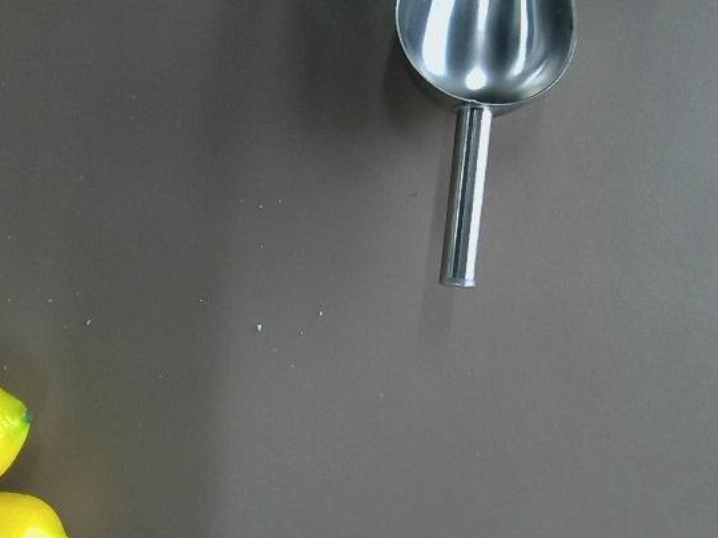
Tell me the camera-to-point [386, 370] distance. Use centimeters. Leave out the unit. 37.0
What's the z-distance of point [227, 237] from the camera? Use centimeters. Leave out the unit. 35.9
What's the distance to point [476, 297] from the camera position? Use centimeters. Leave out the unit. 37.1
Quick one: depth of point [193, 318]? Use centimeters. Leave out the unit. 36.0
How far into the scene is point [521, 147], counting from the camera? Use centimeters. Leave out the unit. 36.9
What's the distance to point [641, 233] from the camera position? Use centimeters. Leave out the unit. 37.7
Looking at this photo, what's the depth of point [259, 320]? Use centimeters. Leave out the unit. 36.3
